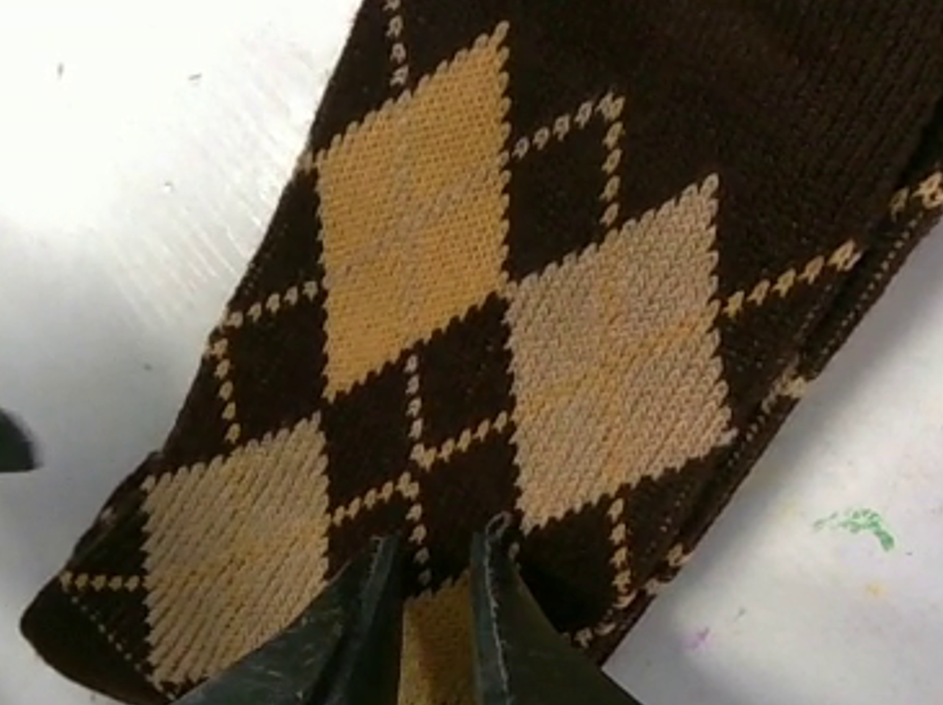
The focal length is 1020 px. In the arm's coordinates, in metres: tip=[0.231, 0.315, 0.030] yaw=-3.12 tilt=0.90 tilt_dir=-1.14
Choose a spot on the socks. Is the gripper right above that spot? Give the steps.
Socks: pixel (525, 287)
Spot straight below the gripper: (435, 561)
Error right in the picture ~ 0.015 m
Error up in the picture ~ 0.040 m
Picture right, in the arm's axes = (cos(yaw), sin(yaw)) = (cos(-3.12), sin(-3.12)) = (-1.000, -0.022)
Picture up, in the arm's axes = (-sin(yaw), cos(yaw)) = (0.022, -1.000)
Move = error right * picture right + error up * picture up = 0.015 * (-1.000, -0.022) + 0.040 * (0.022, -1.000) = (-0.014, -0.040) m
Goal = tip + move = (0.231, 0.315) + (-0.014, -0.040) = (0.217, 0.275) m
Length of the move = sqrt((-0.014)**2 + (-0.040)**2) = 0.042 m
Lined up (within 0.02 m)? 0.042 >= 0.02, so no
